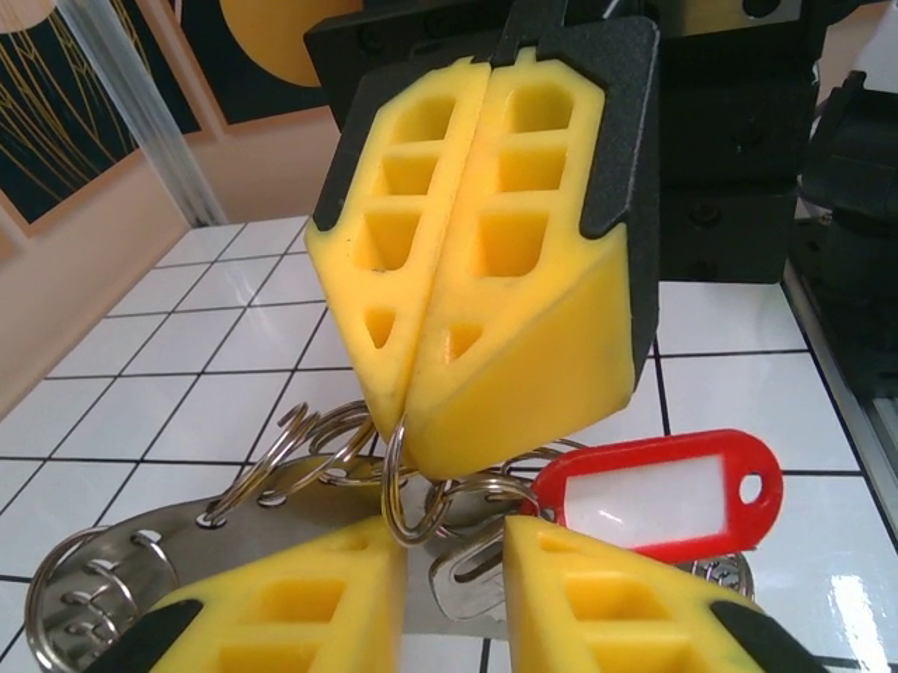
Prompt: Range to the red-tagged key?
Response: 0.097 m

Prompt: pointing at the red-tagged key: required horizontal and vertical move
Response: right by 0.040 m, then up by 0.004 m

